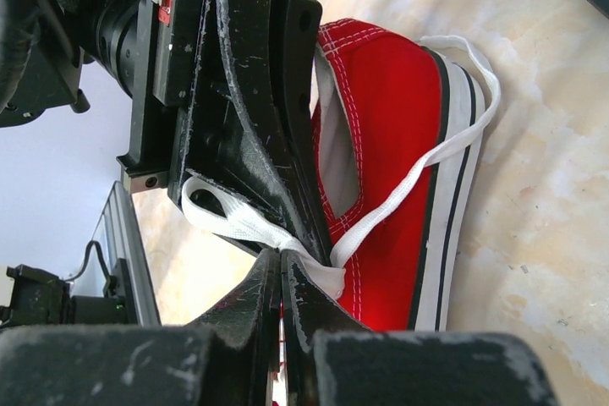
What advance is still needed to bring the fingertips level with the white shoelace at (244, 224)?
Around 8 millimeters

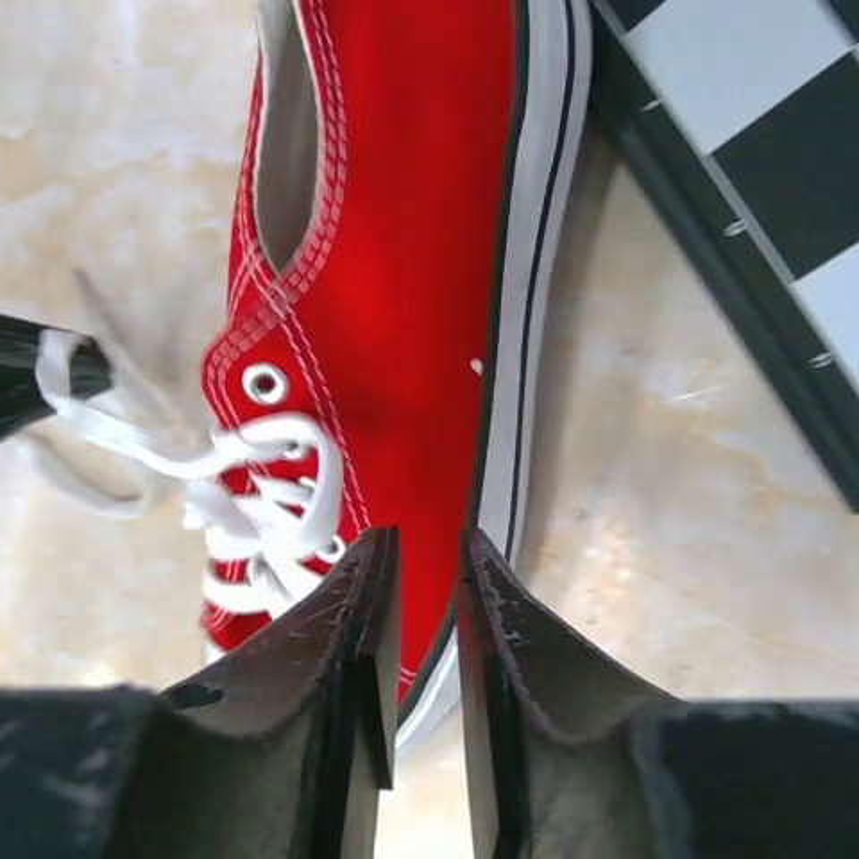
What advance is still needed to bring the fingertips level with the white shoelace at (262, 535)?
Around 26 millimeters

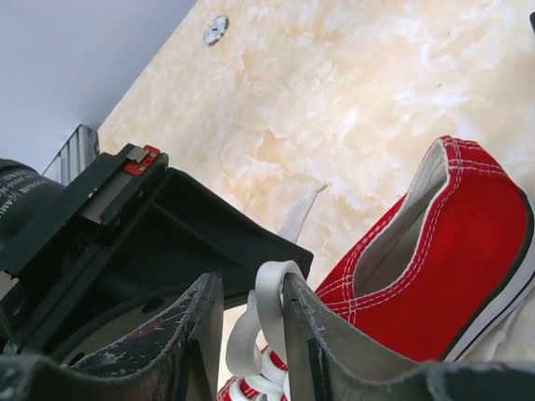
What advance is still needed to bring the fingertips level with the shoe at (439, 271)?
Around 17 millimeters

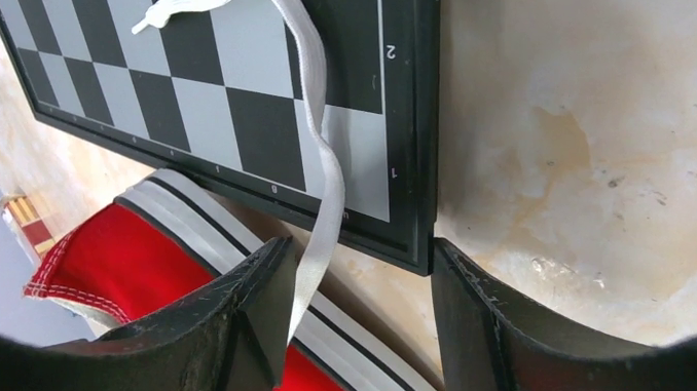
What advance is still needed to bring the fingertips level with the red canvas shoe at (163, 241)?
Around 25 millimeters

